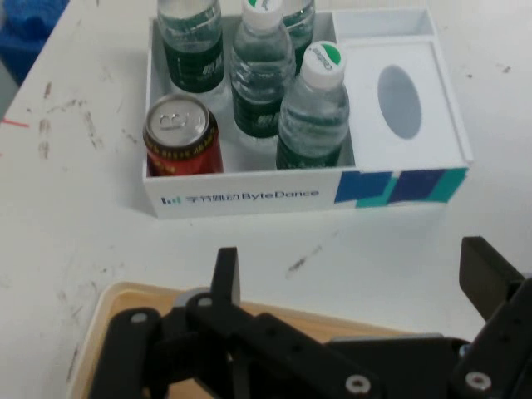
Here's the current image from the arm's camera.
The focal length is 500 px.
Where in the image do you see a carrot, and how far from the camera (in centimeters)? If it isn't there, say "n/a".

n/a

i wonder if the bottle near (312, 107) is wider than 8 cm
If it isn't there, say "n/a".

no

